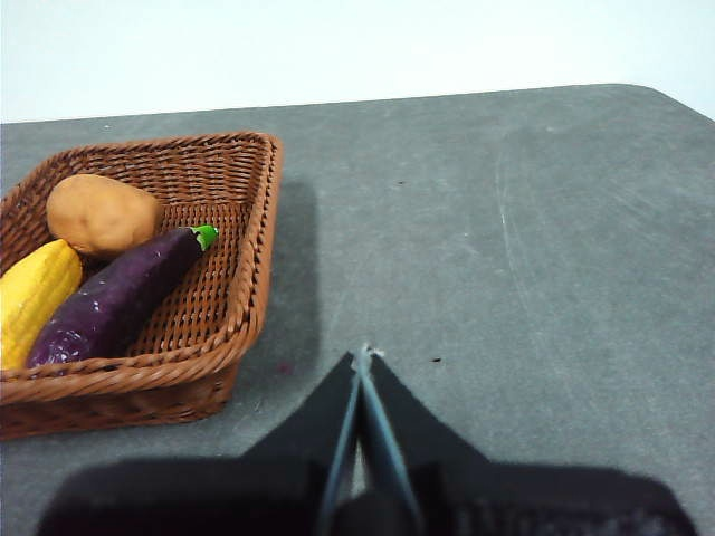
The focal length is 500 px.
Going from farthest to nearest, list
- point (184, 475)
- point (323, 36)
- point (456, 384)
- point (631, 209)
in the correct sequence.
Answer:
1. point (323, 36)
2. point (631, 209)
3. point (456, 384)
4. point (184, 475)

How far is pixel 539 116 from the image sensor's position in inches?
25.02

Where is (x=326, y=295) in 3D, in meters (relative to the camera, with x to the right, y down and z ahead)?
(-0.028, 0.020, 0.351)

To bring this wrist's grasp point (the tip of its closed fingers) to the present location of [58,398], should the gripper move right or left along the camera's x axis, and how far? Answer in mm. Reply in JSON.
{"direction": "left", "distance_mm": 127}

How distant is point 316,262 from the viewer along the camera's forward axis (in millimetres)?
386

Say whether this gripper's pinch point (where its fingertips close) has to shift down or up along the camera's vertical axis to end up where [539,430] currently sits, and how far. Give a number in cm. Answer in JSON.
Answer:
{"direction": "down", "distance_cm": 5.6}

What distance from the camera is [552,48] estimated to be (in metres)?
0.694

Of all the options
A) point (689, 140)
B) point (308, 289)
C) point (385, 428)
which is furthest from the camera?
point (689, 140)

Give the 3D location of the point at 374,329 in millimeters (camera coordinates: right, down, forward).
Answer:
(5, 40, 318)

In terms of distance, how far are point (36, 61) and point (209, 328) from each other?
1.875 ft

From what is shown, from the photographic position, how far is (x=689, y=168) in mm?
494

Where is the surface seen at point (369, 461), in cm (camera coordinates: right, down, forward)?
(0.1, 4.2, 10.7)

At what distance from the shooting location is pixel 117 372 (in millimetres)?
211

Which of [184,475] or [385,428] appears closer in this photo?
[184,475]

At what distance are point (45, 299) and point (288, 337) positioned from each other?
13.9 centimetres

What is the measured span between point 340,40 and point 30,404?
0.584 meters

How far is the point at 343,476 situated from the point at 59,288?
27.9 cm

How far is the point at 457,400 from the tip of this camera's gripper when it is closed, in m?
0.151

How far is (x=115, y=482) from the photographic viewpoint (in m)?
0.054

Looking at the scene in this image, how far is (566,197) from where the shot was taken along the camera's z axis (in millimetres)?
456

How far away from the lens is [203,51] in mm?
667

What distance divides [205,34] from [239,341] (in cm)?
56.5

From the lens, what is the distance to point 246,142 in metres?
0.439

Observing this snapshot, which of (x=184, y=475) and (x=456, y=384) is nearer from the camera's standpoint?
(x=184, y=475)

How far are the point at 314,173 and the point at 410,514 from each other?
476mm

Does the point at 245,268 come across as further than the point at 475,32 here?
No

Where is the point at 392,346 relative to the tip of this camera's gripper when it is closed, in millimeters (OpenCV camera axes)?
(16, 23, 172)
